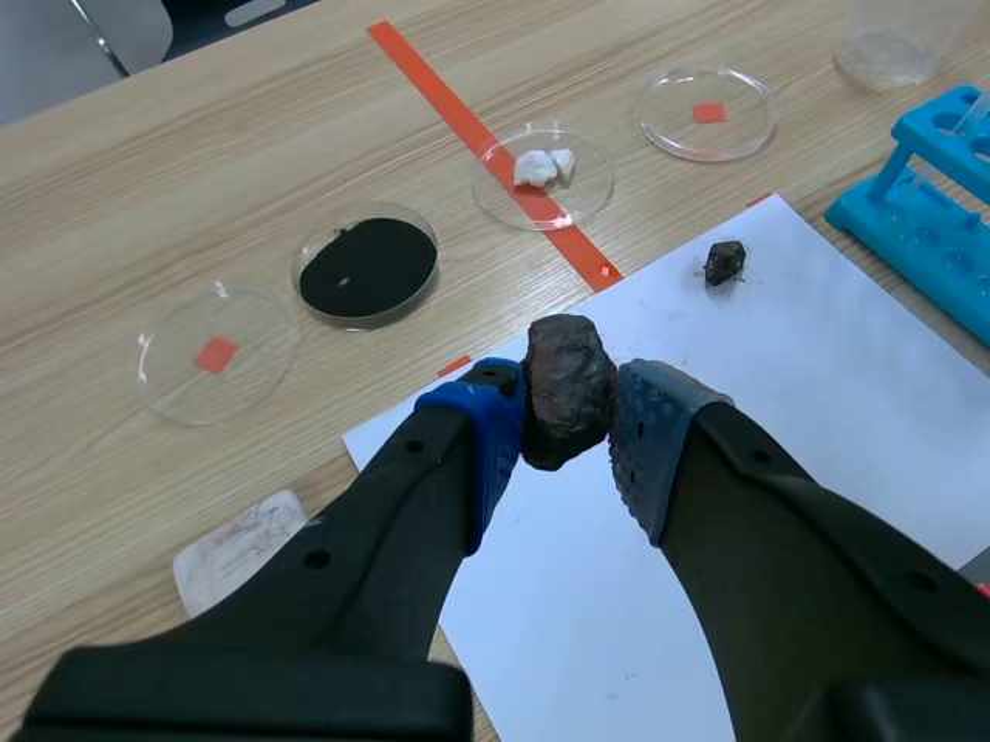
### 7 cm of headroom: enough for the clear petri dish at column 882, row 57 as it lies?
Yes.

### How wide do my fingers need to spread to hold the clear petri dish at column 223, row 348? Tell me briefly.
My estimate is 9.1 cm.

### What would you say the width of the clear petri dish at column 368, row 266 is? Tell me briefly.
The clear petri dish at column 368, row 266: about 9.2 cm.

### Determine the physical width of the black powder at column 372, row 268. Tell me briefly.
Roughly 7.8 cm.

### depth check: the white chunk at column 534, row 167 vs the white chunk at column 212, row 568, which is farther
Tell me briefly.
The white chunk at column 534, row 167 sits farther back.

